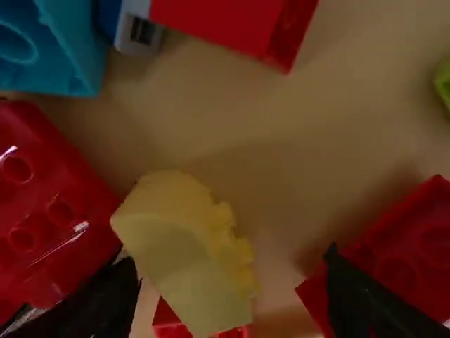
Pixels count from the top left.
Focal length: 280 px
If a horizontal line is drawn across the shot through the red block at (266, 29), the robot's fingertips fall below it.
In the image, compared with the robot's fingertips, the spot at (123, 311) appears lower.
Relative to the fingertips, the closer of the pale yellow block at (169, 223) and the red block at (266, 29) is the pale yellow block.
